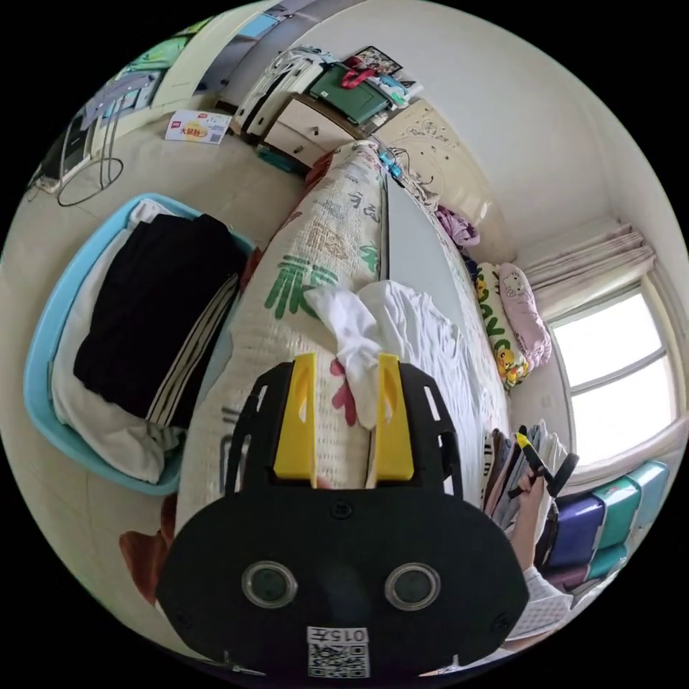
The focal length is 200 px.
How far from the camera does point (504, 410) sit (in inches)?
42.75

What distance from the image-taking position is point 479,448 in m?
0.45

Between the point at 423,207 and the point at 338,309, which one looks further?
the point at 423,207

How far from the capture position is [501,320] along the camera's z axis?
1.21m

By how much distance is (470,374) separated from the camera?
0.52 meters

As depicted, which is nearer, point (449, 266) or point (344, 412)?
point (344, 412)

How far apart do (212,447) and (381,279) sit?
35.4 centimetres

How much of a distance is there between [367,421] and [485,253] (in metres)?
2.44

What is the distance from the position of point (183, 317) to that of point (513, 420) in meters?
2.17

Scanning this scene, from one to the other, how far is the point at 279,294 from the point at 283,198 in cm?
114.8

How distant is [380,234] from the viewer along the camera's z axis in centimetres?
44.4

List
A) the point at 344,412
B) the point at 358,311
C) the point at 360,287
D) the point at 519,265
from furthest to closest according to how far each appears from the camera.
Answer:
the point at 519,265 > the point at 360,287 > the point at 358,311 > the point at 344,412

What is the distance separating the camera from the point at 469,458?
0.39 metres

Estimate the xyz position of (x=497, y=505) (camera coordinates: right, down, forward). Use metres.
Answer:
(0.465, 0.475, 0.399)

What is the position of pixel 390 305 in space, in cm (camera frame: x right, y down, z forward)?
(7.1, -7.5, 31.8)

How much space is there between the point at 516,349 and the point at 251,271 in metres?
1.54

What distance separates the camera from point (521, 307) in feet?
3.69

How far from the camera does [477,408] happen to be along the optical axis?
49.7cm

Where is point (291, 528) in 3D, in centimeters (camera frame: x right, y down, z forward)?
(-1.5, 4.7, 4.0)

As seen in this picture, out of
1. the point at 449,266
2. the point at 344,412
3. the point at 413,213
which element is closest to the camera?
the point at 344,412

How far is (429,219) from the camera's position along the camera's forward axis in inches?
42.94

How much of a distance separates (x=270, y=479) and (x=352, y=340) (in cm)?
18.8

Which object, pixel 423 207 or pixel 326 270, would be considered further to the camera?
pixel 423 207
